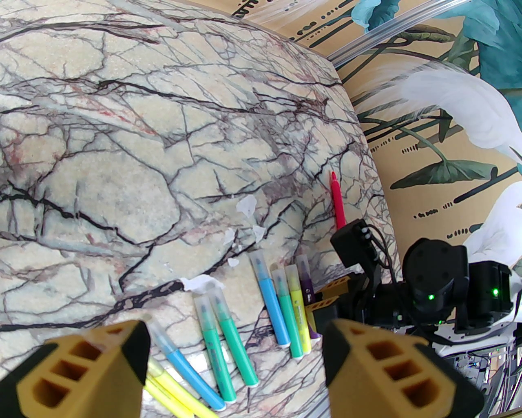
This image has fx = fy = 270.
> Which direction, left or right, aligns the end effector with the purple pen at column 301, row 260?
I'm going with right.
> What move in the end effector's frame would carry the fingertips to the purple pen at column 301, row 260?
Measured from the fingertips in the gripper's own frame, the purple pen at column 301, row 260 lies 0.106m to the right, 0.161m down and 0.226m forward.
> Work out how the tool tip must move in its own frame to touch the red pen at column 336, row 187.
Using the gripper's own axes, the move from the fingertips to the red pen at column 336, row 187 is 0.200m to the right, 0.111m down and 0.360m forward.
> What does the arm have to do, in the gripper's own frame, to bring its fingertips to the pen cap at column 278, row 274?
The TCP reaches the pen cap at column 278, row 274 after a tool-frame translation of 0.065m to the right, 0.151m down and 0.189m forward.
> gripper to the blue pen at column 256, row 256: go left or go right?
I'm going with right.
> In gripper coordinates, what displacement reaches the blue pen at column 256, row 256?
In the end effector's own frame, reaching the blue pen at column 256, row 256 takes a move of 0.036m to the right, 0.121m down and 0.192m forward.
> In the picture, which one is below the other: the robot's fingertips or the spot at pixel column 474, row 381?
The spot at pixel column 474, row 381 appears below the robot's fingertips in the picture.
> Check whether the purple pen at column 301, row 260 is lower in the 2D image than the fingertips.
No.
